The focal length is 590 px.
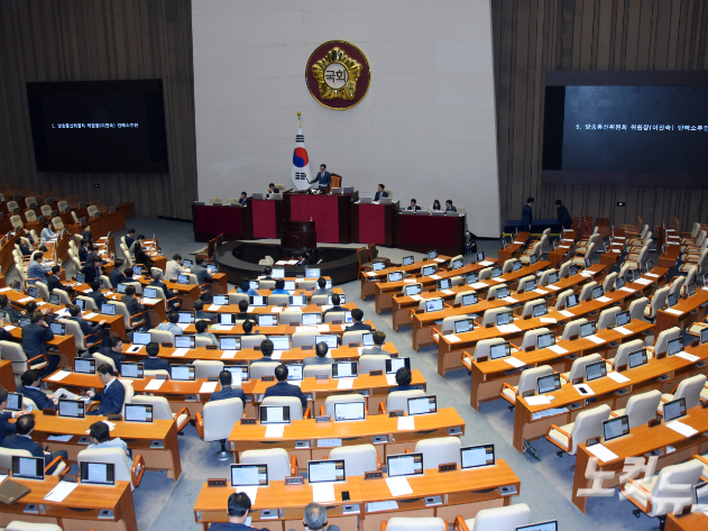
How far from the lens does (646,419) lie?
6.69 meters

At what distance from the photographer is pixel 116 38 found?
2035 centimetres

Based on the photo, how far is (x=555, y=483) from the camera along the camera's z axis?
650 cm

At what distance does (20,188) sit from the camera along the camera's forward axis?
2278 centimetres

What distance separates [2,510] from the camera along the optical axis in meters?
5.23

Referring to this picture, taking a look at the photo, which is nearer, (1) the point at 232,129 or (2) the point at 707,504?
(2) the point at 707,504

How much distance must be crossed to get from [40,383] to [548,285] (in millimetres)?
8900

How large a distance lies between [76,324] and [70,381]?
2.00 meters

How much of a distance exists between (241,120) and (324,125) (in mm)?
2790

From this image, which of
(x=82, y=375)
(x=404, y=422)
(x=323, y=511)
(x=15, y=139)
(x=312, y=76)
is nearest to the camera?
(x=323, y=511)

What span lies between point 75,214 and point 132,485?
15.5 m

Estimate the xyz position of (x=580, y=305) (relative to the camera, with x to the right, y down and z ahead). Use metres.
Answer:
(3.96, 0.71, 10.28)

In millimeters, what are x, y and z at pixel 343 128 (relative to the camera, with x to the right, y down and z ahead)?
(-310, -4222, 18124)

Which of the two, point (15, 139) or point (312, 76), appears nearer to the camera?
point (312, 76)

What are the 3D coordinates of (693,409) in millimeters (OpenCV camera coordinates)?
(3813, 1610, 6601)

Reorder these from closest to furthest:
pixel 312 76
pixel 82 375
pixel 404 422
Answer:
pixel 404 422 → pixel 82 375 → pixel 312 76

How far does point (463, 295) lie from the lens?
10.5 metres

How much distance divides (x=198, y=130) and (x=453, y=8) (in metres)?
8.90

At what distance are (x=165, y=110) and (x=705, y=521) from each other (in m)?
19.5

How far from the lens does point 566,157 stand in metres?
16.7

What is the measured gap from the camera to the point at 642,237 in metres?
15.0

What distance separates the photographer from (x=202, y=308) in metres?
10.0

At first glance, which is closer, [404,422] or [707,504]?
[707,504]
